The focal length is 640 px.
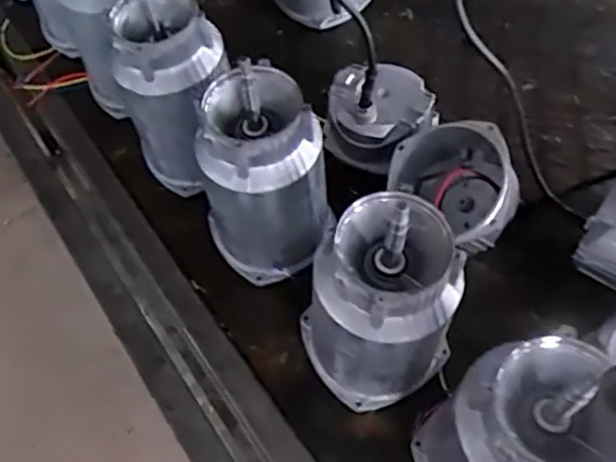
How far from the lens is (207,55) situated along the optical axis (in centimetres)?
65.3

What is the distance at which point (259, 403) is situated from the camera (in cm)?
63.9

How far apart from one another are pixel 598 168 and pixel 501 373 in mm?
438

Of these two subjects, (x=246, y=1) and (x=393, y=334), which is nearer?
(x=393, y=334)

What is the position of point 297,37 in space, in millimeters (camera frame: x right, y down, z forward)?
(-16, -283, 928)

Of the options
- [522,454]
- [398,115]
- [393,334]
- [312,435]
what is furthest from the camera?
[398,115]

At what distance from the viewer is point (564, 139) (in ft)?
2.612

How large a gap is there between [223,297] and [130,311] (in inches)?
3.99

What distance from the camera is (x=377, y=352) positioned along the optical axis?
1.659 feet

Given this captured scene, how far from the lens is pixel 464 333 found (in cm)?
70.8

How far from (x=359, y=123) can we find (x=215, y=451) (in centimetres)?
38.9

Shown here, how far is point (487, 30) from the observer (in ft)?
2.949

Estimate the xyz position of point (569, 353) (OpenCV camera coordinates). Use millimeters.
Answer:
(178, 84, 436)

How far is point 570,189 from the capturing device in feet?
2.435

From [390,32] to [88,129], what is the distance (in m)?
0.448

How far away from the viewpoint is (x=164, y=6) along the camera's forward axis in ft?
2.110

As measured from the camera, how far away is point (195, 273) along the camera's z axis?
71.4cm

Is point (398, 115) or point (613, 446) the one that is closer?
point (613, 446)

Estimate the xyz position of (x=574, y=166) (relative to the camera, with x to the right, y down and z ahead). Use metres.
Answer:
(0.320, -0.077, 0.767)

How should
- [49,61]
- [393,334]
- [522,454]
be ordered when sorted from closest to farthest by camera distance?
[522,454] → [393,334] → [49,61]

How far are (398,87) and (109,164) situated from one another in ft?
1.215

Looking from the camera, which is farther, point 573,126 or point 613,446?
point 573,126

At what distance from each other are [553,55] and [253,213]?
1.722 ft
